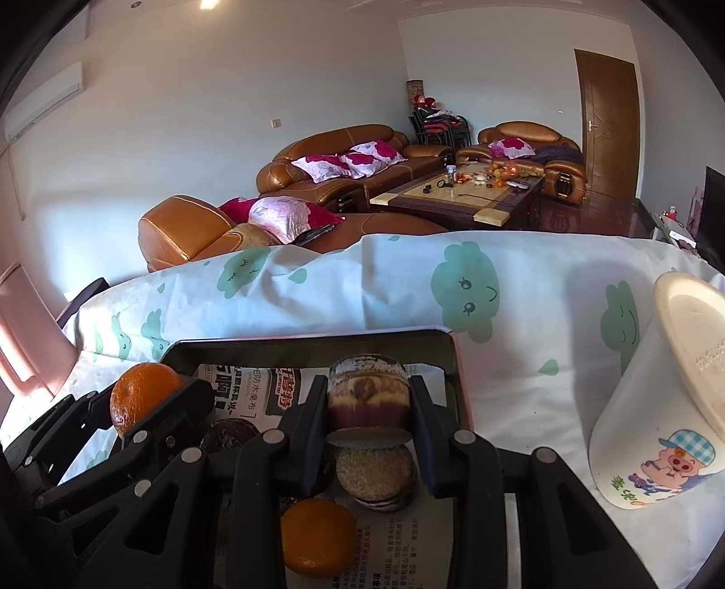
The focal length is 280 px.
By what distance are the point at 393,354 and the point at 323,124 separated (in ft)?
10.734

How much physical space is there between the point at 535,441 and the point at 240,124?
9.372 feet

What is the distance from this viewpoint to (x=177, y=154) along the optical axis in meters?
1.641

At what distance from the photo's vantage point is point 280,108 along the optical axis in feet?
7.101

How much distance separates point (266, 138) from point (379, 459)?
9.512 ft

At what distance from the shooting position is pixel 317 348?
0.534 feet

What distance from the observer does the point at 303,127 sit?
2.442 metres

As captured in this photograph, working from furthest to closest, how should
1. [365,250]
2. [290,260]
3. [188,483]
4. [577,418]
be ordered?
[290,260]
[365,250]
[577,418]
[188,483]

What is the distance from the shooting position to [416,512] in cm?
10.8

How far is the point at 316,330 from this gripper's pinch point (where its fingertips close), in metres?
0.063

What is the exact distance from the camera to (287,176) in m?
2.146

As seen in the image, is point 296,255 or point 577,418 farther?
point 296,255

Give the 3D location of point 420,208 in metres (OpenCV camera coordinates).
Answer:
(0.282, -0.536, 1.345)

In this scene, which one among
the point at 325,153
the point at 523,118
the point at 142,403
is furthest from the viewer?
the point at 523,118

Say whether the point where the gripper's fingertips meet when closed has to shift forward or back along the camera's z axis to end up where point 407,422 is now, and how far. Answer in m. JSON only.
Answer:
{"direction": "back", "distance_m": 0.035}

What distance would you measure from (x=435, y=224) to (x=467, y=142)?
308.7 cm

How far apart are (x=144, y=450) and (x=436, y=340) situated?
0.147 metres

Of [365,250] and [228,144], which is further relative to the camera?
[228,144]

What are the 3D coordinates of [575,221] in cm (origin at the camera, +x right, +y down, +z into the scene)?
(218.4, -94.3, 217.5)

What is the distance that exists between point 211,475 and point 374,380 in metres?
0.064

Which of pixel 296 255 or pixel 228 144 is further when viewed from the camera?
pixel 228 144

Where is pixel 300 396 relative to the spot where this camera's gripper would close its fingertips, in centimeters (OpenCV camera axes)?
(-4.4, 1.9, 4.6)

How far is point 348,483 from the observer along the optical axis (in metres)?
0.101

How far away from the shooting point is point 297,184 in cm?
210.4

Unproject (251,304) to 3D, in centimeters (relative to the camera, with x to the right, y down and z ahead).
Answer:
(-8.2, -0.6, 18.9)

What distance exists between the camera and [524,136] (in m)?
2.533

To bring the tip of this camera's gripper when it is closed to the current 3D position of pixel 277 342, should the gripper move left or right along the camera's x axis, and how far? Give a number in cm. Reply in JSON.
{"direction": "left", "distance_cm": 5.4}
